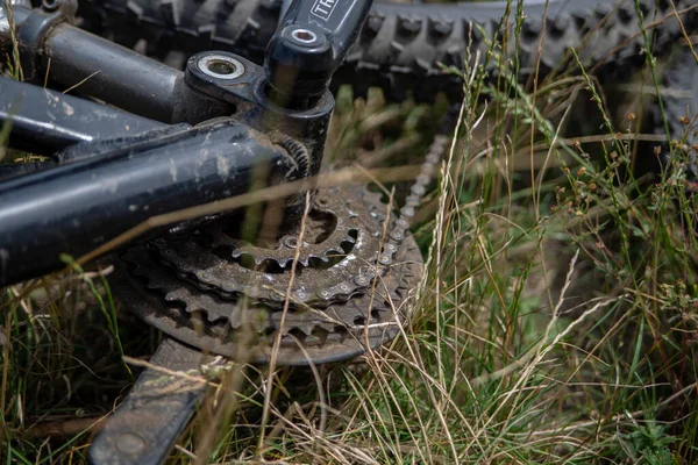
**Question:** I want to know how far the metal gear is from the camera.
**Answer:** 74.0 centimeters

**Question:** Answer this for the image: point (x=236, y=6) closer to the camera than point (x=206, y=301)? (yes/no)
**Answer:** no

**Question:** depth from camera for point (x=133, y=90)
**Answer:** 77.7 centimeters

